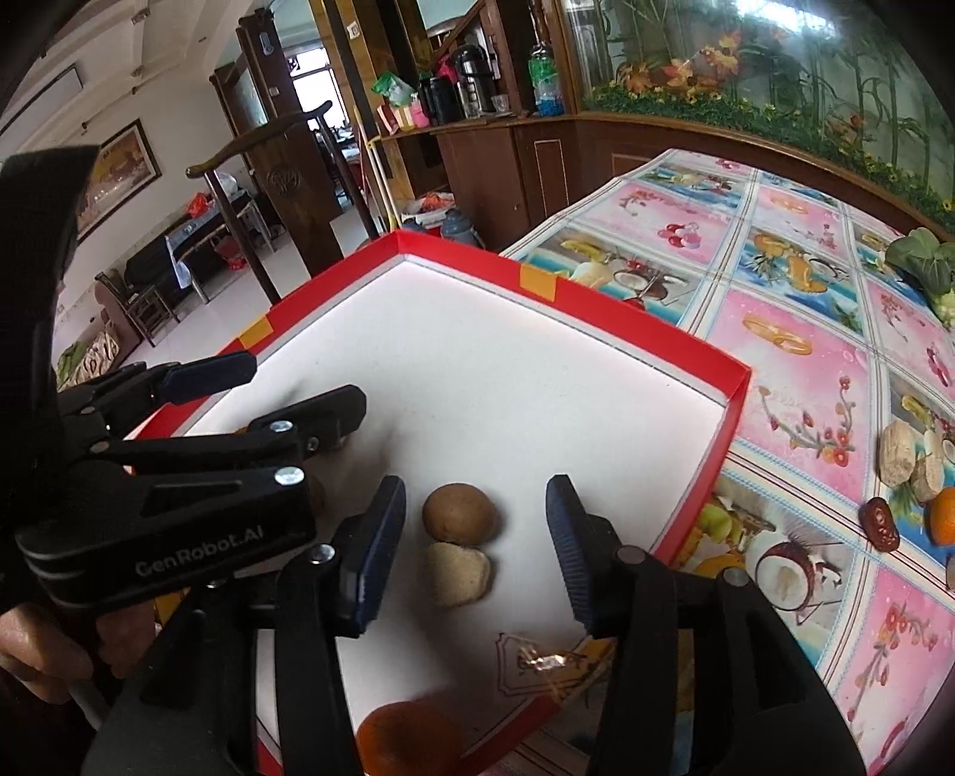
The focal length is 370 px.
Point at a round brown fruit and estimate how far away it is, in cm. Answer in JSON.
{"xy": [459, 513], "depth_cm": 11.8}
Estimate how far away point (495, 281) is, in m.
0.220
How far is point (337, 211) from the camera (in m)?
3.068
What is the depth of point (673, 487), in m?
0.129
